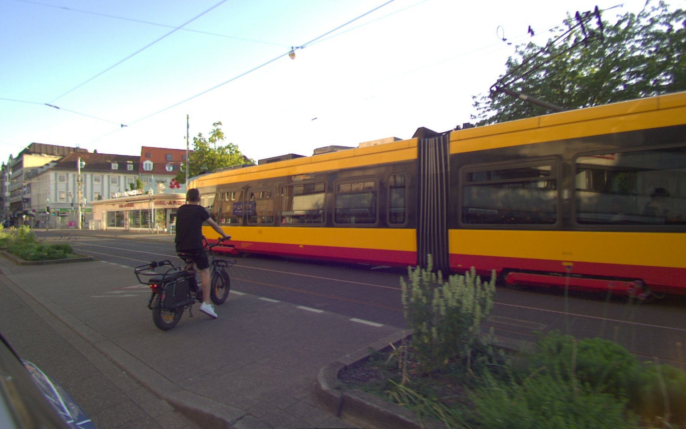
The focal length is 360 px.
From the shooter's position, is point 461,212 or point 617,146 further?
point 461,212

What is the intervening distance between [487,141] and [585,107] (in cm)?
167

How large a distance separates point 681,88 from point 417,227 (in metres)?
4.84

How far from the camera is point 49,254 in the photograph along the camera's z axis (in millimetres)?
11658

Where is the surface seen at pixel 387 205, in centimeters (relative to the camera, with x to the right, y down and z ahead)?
(144, -23, 1034)

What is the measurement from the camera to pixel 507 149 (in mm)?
6863

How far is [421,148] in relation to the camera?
814 centimetres

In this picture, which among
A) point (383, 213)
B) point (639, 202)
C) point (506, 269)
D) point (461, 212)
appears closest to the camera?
point (639, 202)

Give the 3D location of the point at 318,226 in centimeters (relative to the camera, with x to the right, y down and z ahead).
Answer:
(-53, 38, 1018)

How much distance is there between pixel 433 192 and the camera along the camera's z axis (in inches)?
316

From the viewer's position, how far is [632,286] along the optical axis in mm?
5622

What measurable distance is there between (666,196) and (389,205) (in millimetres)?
6006

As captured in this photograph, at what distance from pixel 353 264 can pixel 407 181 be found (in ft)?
11.9

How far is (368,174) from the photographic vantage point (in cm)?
924

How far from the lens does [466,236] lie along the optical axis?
7531 mm

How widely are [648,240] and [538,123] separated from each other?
252cm

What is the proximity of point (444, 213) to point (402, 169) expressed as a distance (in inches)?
58.8

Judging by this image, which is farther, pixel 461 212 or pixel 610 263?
pixel 461 212

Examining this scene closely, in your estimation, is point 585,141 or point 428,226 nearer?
point 585,141

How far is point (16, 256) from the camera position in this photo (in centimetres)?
1300

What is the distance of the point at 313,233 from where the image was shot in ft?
34.0

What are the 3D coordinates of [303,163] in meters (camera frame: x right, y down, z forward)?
(-1.01, -1.46, 10.71)

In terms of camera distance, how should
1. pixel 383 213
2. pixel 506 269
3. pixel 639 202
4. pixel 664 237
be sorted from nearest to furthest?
1. pixel 664 237
2. pixel 639 202
3. pixel 506 269
4. pixel 383 213
